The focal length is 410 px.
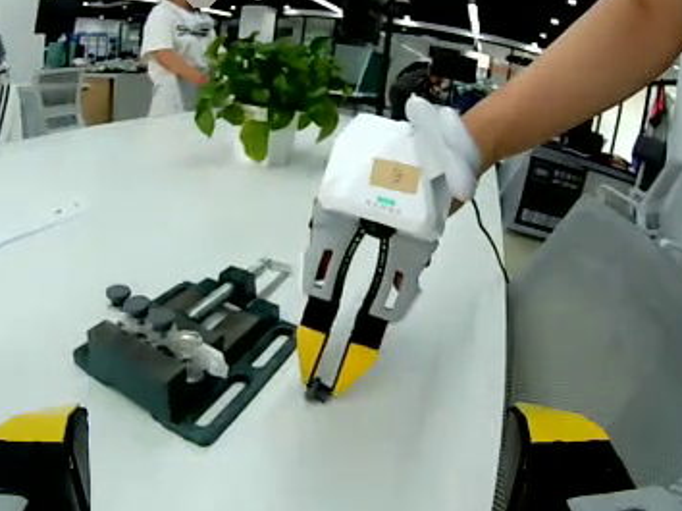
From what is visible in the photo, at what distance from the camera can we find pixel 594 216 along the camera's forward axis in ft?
1.36

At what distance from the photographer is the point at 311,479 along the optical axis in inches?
8.92

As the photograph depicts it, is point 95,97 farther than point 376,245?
Yes

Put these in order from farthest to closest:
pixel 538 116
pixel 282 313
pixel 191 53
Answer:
pixel 191 53
pixel 282 313
pixel 538 116

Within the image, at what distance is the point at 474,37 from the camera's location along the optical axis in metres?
5.36

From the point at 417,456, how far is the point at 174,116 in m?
1.42

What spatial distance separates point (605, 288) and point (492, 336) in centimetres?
13.1

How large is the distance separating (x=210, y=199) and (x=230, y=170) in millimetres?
188

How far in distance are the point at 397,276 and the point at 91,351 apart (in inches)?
8.76

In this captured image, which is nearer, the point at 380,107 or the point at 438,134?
the point at 438,134

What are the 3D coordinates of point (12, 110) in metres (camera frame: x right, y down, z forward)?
(-0.923, -0.410, 0.830)

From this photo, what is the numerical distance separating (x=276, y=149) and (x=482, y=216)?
0.45 m

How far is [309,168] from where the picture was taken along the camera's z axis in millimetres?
905

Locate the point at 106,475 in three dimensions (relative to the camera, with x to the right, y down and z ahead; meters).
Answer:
(-0.135, 0.134, 0.189)

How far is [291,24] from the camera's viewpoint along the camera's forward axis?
523.7 centimetres

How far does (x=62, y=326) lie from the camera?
0.960ft

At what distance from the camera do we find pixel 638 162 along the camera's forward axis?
2460mm

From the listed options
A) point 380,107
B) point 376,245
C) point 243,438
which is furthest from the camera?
point 380,107

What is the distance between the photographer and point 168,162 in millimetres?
785

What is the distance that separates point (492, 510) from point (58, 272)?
0.46 meters

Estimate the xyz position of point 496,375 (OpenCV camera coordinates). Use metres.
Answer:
(0.145, 0.110, 0.349)

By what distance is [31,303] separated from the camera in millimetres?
306
